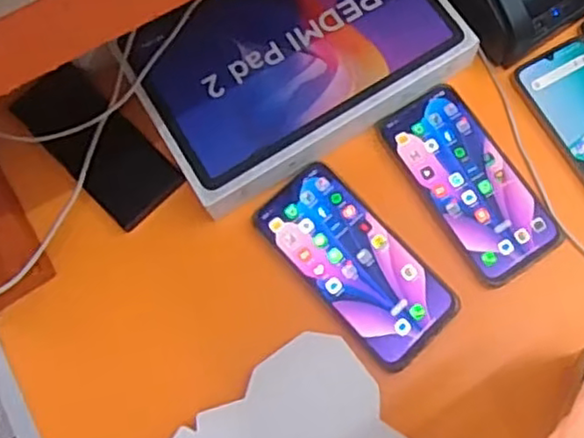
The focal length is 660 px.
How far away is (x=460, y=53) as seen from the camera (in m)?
0.54

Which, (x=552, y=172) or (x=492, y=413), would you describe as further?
(x=552, y=172)

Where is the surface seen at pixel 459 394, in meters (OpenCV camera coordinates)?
(0.126, 0.131, 0.500)

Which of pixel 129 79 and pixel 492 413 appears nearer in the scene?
pixel 492 413

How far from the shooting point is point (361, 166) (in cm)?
55.7

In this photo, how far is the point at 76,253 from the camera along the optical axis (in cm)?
56.5

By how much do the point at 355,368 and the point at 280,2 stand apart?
311 mm

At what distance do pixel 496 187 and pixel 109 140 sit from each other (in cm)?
33.0

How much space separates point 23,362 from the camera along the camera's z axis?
1.799 feet

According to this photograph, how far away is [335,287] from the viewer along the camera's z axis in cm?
53.2

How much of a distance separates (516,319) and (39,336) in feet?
1.22

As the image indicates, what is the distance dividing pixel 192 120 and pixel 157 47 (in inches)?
3.00

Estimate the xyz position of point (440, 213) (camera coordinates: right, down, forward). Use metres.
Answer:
(0.124, -0.004, 0.539)

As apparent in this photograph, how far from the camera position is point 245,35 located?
561 mm

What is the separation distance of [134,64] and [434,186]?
27.2cm

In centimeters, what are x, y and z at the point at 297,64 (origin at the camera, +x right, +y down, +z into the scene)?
(0.5, -13.1, 55.1)

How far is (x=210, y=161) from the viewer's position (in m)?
0.53

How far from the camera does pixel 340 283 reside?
0.53 m

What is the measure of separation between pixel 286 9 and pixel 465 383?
0.34m

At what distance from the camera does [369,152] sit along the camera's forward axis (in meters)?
0.56
